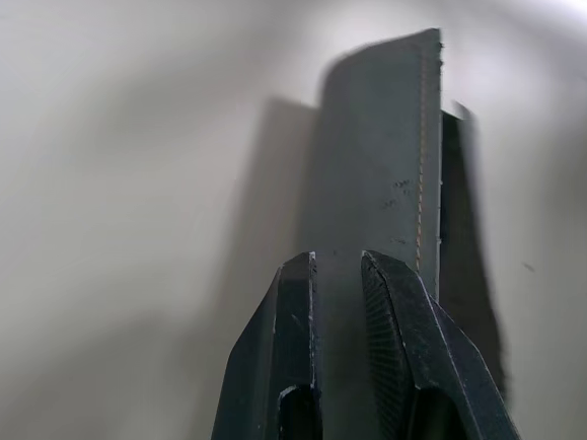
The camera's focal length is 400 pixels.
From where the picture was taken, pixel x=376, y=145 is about 4.9 in away.
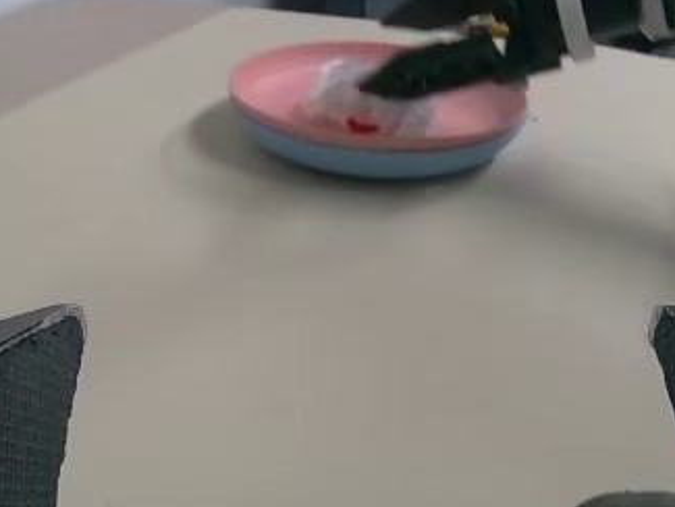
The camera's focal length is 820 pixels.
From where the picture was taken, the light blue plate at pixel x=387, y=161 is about 17.3 in away.
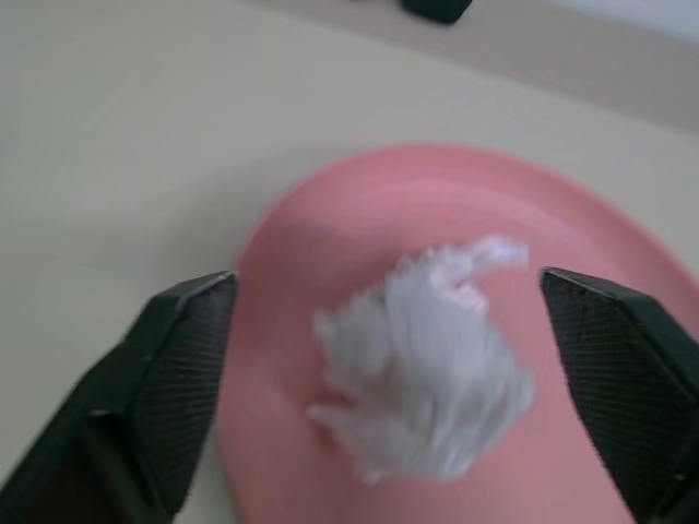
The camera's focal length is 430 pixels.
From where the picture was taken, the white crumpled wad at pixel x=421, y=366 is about 6.1 in away.
